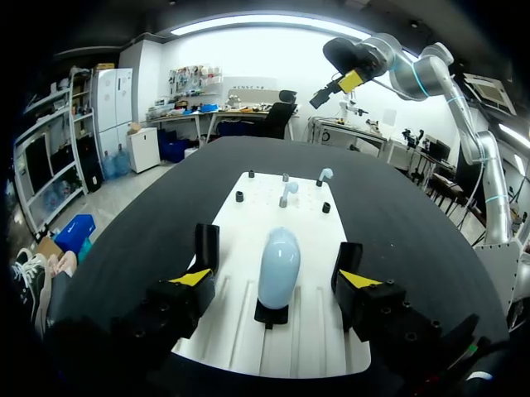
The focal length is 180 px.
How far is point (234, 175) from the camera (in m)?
0.328
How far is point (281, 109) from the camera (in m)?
1.770
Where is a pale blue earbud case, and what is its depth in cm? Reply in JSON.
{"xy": [280, 265], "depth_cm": 9.0}
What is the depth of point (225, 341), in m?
0.092
